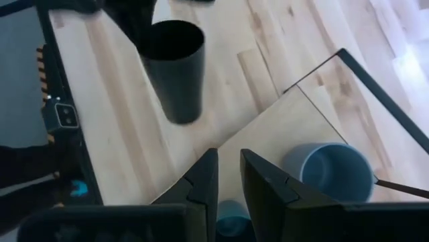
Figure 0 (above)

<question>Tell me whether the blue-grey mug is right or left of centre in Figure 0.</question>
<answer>right</answer>
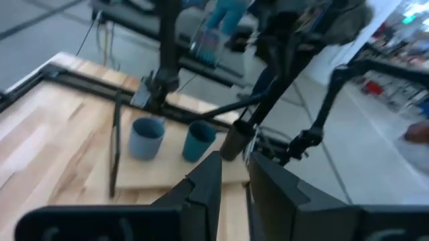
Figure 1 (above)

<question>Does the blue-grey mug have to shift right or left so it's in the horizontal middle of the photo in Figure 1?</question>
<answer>right</answer>
